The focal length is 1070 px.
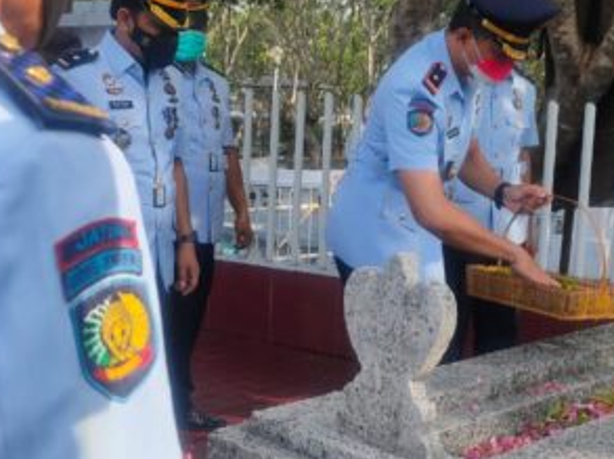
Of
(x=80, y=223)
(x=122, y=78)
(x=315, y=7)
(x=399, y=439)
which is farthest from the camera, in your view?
(x=315, y=7)

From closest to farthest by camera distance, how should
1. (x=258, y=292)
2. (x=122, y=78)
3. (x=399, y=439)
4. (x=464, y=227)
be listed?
(x=399, y=439) → (x=464, y=227) → (x=122, y=78) → (x=258, y=292)

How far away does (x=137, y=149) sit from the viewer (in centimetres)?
402

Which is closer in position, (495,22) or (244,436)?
(244,436)

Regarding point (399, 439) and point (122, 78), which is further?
point (122, 78)

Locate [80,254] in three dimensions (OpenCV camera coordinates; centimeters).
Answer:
(-17, 2, 80)

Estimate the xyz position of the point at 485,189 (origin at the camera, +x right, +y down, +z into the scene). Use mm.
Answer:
(618, -138, 3707)

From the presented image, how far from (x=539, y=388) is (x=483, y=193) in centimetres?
99

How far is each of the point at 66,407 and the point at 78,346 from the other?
0.05 meters

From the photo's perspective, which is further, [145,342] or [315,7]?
[315,7]

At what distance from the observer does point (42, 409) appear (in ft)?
2.56

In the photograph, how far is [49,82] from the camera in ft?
2.87

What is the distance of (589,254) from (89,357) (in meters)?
4.76

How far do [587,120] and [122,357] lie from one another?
159 inches

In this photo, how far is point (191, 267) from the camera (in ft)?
14.0

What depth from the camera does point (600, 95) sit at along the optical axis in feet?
16.8

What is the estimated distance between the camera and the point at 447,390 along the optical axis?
2718 millimetres

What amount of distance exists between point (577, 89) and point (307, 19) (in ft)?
42.5

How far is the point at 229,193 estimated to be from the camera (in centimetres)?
501

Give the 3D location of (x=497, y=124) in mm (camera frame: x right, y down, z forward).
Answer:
(734, -403, 4111)

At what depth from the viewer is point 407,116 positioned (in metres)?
3.14

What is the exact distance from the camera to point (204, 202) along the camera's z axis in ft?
15.4

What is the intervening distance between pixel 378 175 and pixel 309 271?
2392 mm
